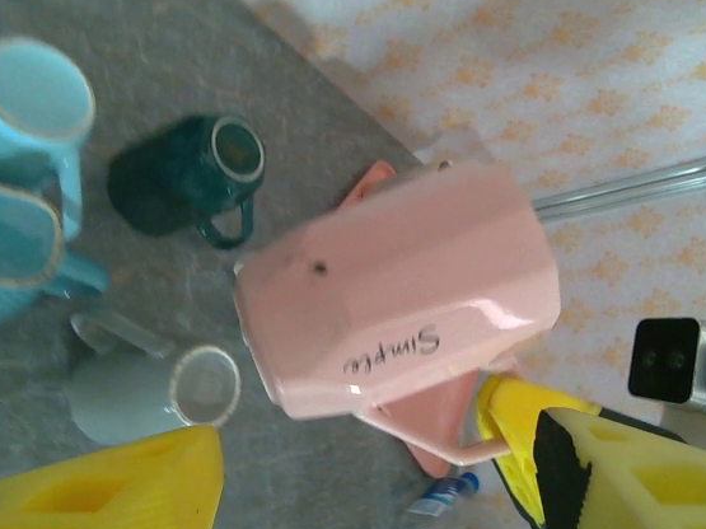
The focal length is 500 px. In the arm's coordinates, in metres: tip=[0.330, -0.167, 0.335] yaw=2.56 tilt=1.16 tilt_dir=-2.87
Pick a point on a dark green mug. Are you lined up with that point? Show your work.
Dark green mug: at (179, 178)
Going straight down, the gripper lands: left of the picture
Gap right in the picture ≈ 0.100 m
Gap up in the picture ≈ 0.159 m
Picture right, in the arm's axes = (cos(yaw), sin(yaw)) = (cos(2.56), sin(2.56)) = (-0.836, 0.549)
Picture up, in the arm's axes = (-sin(yaw), cos(yaw)) = (-0.549, -0.836)
Move = gap right × picture right + gap up × picture up = 0.100 × (-0.836, 0.549) + 0.159 × (-0.549, -0.836) = (-0.171, -0.078) m
Goal = tip + move = (0.330, -0.167) + (-0.171, -0.078) = (0.159, -0.245) m
Distance to move = √((-0.171)² + (-0.078)²) = 0.188 m
Lined up (within 0.02 m)? 0.188 ≥ 0.02, so no
